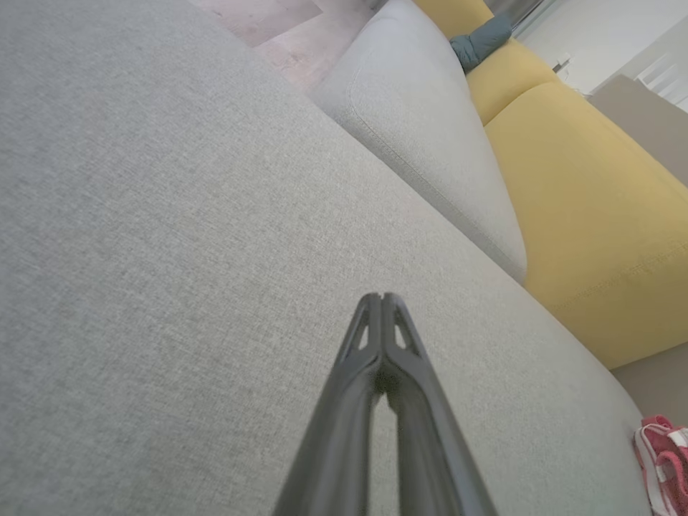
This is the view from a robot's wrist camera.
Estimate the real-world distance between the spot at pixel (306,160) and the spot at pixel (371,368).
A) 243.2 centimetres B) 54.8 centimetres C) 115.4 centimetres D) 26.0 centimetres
D)
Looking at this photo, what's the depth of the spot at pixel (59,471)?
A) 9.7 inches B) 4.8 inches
B)
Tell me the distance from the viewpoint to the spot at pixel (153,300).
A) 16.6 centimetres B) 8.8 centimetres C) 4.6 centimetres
A)
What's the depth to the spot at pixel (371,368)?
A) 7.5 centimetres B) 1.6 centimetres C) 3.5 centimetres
A)
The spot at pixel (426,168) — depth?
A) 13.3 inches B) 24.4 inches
B)
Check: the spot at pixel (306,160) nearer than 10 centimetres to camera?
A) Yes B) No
B)
